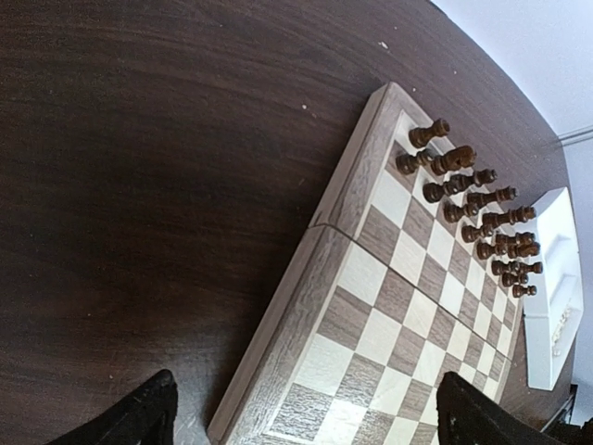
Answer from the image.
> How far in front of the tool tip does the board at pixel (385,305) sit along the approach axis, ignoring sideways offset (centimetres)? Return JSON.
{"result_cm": 9.2}
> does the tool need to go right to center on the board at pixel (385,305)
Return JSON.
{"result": true}
